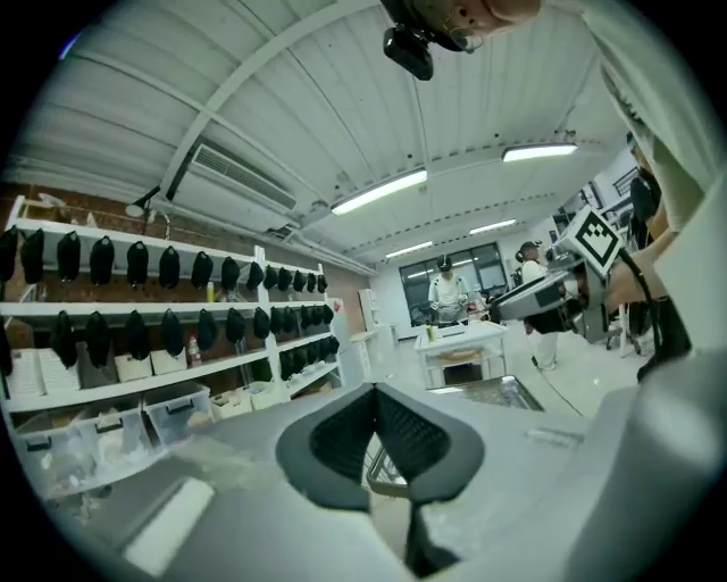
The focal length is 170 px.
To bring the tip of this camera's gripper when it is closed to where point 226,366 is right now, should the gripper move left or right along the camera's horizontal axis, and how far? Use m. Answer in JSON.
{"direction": "left", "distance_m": 1.009}

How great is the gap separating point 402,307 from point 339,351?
326.4 cm

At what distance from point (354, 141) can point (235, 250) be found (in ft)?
6.098

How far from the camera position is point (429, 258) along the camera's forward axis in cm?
495.5

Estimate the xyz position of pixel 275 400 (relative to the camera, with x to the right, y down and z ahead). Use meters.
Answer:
(-0.756, 0.818, 1.176)

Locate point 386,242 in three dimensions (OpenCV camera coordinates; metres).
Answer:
(0.428, -1.351, 3.905)

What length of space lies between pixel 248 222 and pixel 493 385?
107.45 inches

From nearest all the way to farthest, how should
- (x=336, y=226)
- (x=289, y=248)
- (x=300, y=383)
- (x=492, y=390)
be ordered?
(x=492, y=390) → (x=300, y=383) → (x=289, y=248) → (x=336, y=226)

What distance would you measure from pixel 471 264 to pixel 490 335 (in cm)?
430.7

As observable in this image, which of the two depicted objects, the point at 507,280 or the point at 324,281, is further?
the point at 507,280

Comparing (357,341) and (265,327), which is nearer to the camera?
(265,327)

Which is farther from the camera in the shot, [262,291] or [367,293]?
[367,293]

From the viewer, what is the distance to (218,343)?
55.04 inches

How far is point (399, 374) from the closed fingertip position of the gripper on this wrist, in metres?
3.010

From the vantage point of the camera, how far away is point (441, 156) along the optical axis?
5.506ft

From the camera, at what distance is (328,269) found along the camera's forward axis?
12.155 ft

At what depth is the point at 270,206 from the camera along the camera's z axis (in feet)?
5.556

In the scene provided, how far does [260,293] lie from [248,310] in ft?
0.614

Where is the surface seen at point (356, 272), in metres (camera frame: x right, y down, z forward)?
(-0.368, -0.819, 5.000)

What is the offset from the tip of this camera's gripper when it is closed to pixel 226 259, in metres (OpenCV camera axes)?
(-1.106, -0.366, 0.978)

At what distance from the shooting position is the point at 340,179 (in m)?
1.871

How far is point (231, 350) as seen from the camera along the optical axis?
1.496 m

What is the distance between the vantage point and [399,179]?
1.599 m

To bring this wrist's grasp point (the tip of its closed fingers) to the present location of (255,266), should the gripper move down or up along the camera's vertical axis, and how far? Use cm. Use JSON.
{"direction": "up", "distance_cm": 34.4}

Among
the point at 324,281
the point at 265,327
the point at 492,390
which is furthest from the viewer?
the point at 324,281

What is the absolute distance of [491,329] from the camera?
4.342ft

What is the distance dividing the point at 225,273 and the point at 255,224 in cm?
112.8
